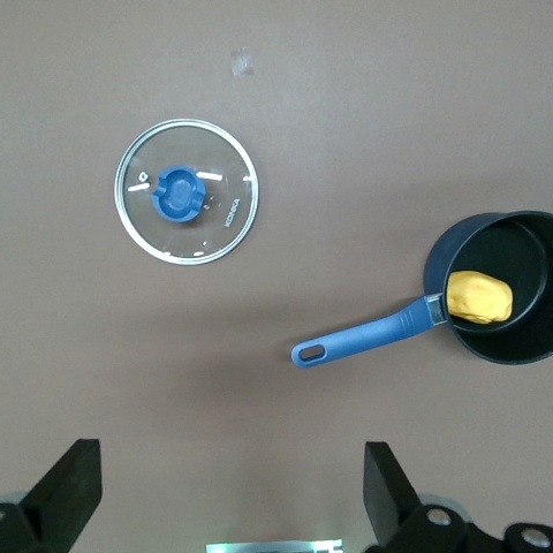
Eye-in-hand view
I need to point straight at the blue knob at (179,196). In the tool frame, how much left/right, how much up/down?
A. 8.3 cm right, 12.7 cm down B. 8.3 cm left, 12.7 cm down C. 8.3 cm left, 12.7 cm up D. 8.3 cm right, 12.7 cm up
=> C
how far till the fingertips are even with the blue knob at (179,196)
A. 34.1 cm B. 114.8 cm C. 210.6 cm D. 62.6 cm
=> A
